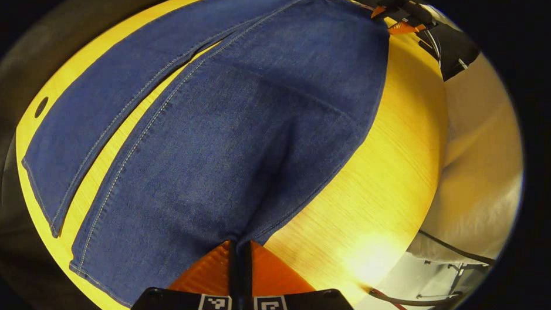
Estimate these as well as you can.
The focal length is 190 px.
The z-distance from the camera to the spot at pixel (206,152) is 15.3 centimeters.
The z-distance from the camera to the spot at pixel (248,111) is 16.8 centimeters.
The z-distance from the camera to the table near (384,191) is 16.5 centimeters.
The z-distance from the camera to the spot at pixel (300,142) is 16.1 centimeters.
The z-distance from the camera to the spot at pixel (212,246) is 12.9 centimeters.
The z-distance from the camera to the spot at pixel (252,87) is 17.7 centimeters.
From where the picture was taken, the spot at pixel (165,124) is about 15.9 centimeters away.
